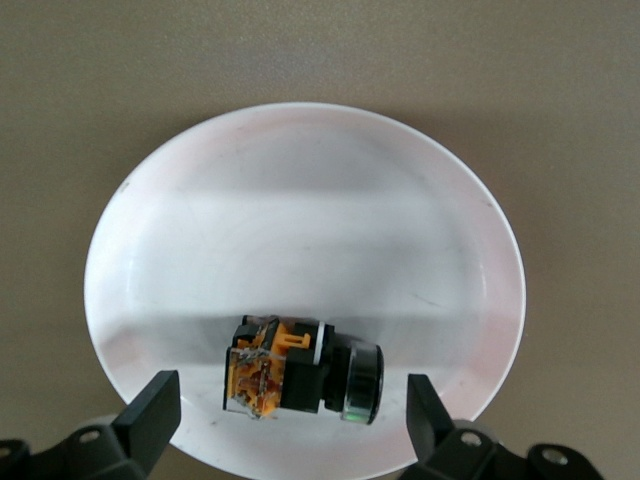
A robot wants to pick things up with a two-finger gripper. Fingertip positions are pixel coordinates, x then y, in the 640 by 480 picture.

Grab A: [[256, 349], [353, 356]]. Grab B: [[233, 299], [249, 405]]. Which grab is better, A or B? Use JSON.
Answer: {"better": "B", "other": "too_narrow"}

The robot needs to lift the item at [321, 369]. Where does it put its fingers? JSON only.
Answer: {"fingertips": [[218, 348], [391, 357]]}

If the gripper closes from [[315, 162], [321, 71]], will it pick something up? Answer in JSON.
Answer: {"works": true}

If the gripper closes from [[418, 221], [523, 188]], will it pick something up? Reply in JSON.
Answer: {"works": true}

